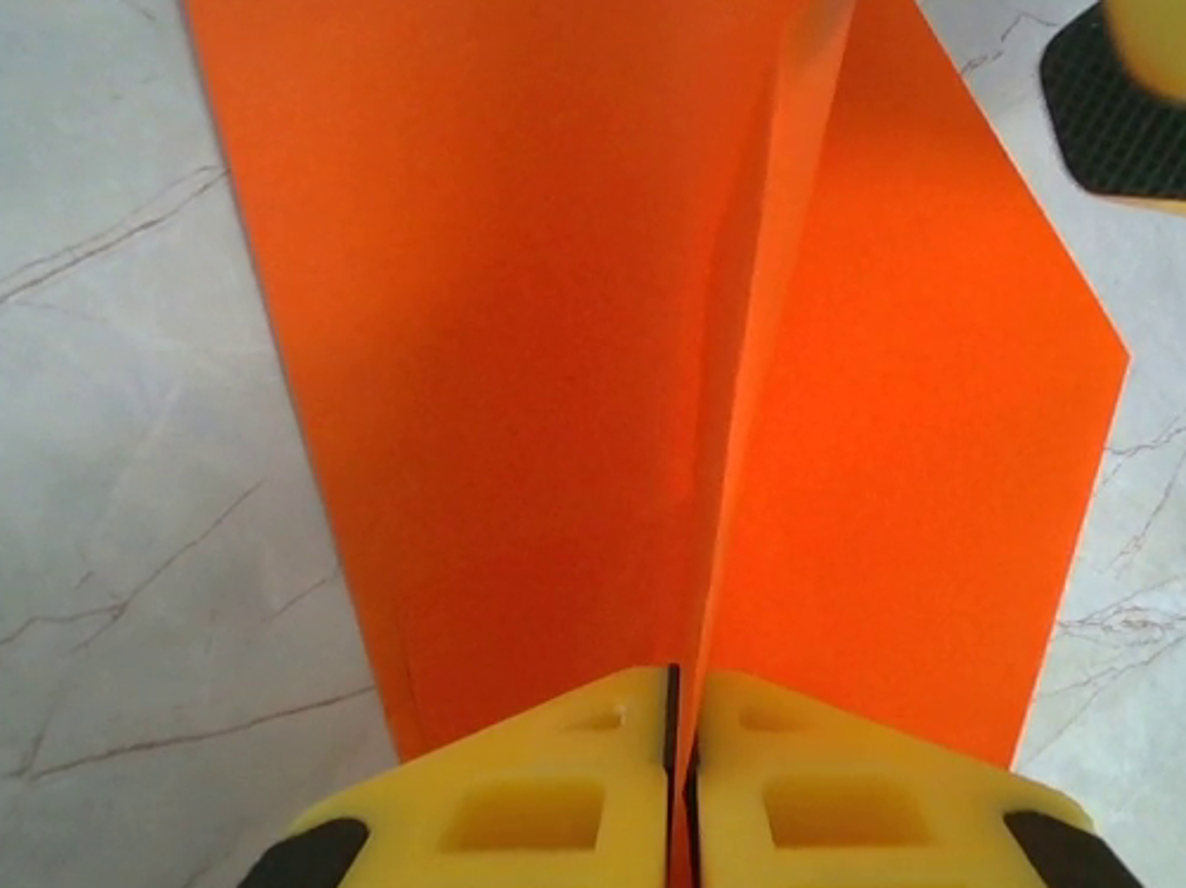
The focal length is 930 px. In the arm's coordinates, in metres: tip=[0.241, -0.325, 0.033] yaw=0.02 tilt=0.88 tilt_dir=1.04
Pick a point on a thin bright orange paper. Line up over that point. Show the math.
Thin bright orange paper: at (626, 346)
Spot straight below the gripper: (605, 707)
Error right in the picture ~ 0.001 m
Error up in the picture ~ 0.043 m
Picture right, in the arm's axes = (cos(yaw), sin(yaw)) = (cos(0.02), sin(0.02)) = (1.000, 0.020)
Picture up, in the arm's axes = (-sin(yaw), cos(yaw)) = (-0.020, 1.000)
Move = error right * picture right + error up * picture up = 0.001 * (1.000, 0.020) + 0.043 * (-0.020, 1.000) = (0.000, 0.043) m
Target = tip + move = (0.241, -0.325) + (0.000, 0.043) = (0.241, -0.282) m
Length of the move = sqrt(0.000**2 + 0.043**2) = 0.043 m
Lined up before the move (within 0.02 m)? 0.043 >= 0.02, so no
